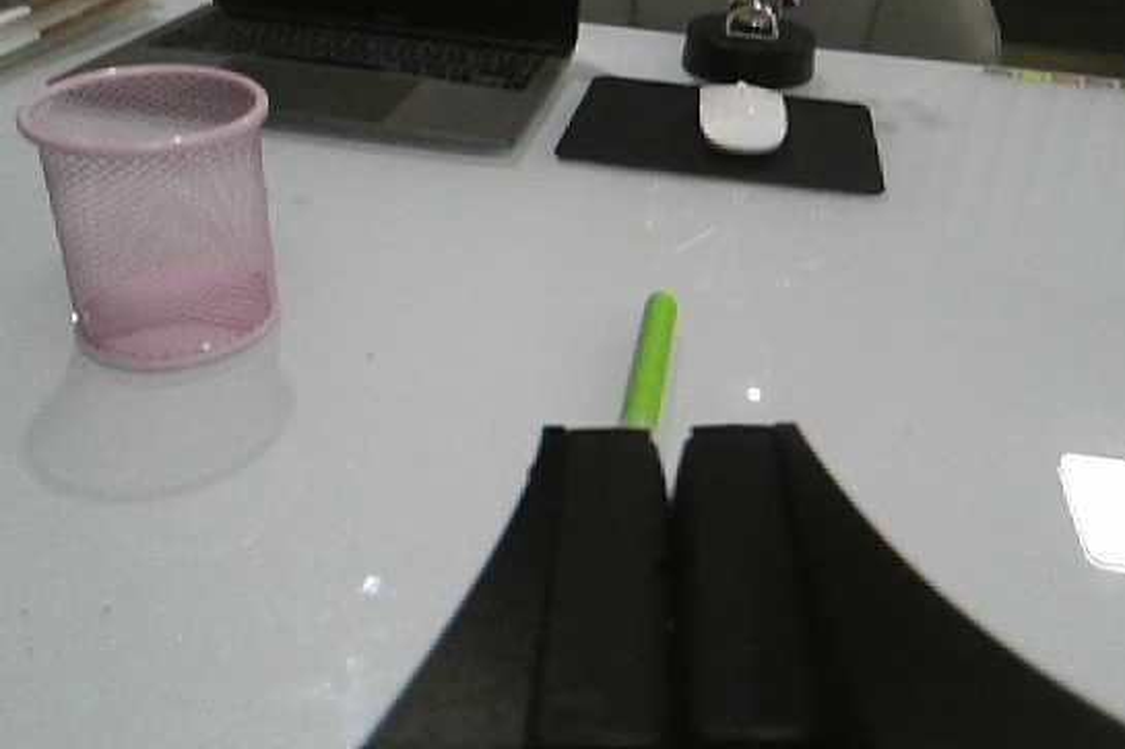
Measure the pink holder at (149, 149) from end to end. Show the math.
True size ≈ 12.8 cm
Edge pixels: (137, 67), (170, 365)
Apparent size = √((170 - 137)² + (365 - 67)²) = 300 px
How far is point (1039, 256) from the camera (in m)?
0.569
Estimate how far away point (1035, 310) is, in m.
0.518
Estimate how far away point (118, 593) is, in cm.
32.0
